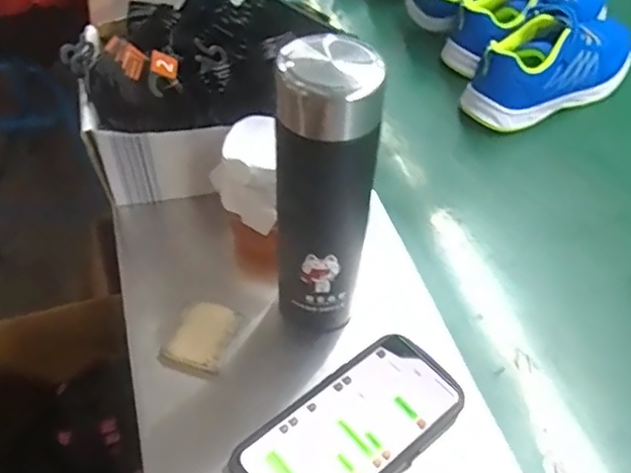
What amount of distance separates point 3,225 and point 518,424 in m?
1.231

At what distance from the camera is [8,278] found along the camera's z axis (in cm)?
144.8

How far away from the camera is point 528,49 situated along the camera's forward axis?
68.8 cm

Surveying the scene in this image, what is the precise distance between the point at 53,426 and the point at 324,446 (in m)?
0.541

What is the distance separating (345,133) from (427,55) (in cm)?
48.2

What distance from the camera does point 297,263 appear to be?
0.432m

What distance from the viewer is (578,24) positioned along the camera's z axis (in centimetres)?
68.6

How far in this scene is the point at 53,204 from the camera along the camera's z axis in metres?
1.389

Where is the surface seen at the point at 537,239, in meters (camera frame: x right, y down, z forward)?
(0.205, 0.002, 0.578)

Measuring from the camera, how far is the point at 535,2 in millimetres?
718

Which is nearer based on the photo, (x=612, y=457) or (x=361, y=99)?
(x=361, y=99)

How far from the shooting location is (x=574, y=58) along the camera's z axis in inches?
26.52

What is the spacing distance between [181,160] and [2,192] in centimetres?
94.5

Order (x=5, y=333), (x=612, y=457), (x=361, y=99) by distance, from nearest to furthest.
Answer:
(x=361, y=99) < (x=612, y=457) < (x=5, y=333)

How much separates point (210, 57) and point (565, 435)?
16.65 inches

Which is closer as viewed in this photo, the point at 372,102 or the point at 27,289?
the point at 372,102

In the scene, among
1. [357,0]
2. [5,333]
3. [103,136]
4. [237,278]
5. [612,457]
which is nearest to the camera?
[612,457]

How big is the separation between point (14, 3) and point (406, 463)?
883 mm

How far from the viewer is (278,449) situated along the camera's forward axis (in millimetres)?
416

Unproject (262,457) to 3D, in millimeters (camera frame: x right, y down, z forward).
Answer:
(-35, 145, 411)

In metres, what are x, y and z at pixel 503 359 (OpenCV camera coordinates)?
(0.152, 0.099, 0.506)

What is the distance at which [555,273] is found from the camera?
0.559 m

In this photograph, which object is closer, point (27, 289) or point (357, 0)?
point (357, 0)
